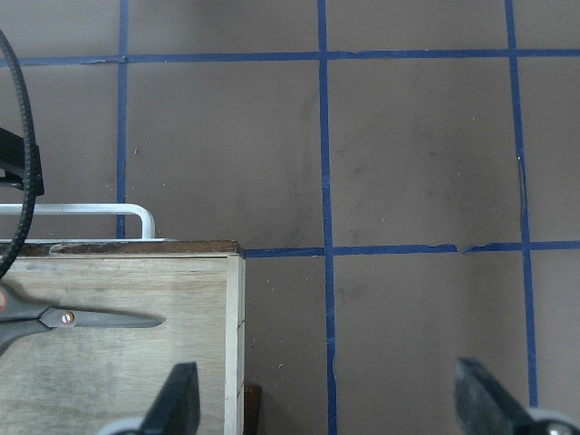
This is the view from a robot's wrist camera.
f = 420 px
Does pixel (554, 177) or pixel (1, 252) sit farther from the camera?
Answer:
Pixel (554, 177) lies farther out.
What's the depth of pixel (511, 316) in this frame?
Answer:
I'd estimate 19.7 in.
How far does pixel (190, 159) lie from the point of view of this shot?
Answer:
That's 19.8 in.
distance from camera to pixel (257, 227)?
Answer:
The camera is 19.7 in from pixel (257, 227).
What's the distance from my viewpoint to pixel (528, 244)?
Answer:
About 19.9 in.
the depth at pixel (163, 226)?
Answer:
19.6 in or so.
